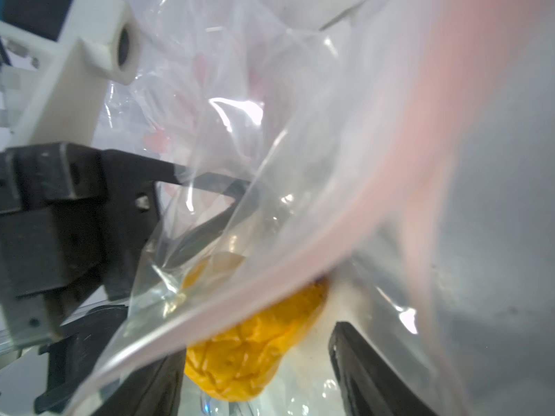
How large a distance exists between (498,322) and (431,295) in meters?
0.016

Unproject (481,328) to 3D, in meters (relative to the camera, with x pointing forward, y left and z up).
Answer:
(0.074, -0.059, -0.033)

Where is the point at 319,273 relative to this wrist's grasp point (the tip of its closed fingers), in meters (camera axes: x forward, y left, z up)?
(0.028, -0.029, 0.018)

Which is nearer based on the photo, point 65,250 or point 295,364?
point 65,250

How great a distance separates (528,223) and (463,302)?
0.090 feet

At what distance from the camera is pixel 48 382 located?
0.210m

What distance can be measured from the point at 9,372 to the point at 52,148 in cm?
29.6

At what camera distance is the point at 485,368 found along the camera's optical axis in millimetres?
75

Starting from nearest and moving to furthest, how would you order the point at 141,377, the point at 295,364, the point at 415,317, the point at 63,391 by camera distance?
the point at 141,377, the point at 415,317, the point at 295,364, the point at 63,391

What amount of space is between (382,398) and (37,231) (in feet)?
0.385

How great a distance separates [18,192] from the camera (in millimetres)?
72

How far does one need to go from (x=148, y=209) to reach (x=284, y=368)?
0.133 meters

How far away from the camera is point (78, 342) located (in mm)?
230

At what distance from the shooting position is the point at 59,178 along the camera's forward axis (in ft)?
0.252

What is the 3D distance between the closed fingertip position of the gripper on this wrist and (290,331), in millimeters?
13

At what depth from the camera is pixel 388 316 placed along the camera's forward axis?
97mm

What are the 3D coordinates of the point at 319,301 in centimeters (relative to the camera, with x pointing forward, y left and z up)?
(11.4, -2.0, -4.1)

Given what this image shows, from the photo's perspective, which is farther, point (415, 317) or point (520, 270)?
point (415, 317)

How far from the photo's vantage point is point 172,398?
0.264ft

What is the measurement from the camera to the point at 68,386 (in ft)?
0.675

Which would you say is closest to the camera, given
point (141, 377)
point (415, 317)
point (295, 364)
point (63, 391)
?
point (141, 377)

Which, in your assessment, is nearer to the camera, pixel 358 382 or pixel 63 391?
pixel 358 382

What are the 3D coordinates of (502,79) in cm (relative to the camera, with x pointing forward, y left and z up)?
(6.2, -5.5, 3.0)

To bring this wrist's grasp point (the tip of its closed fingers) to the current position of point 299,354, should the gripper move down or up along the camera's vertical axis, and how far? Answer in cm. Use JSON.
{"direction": "down", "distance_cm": 3.5}

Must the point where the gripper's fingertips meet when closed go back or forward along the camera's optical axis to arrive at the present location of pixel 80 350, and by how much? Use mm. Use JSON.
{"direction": "forward", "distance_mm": 130}

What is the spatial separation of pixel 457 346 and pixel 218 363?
0.082 meters

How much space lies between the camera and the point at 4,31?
0.288ft
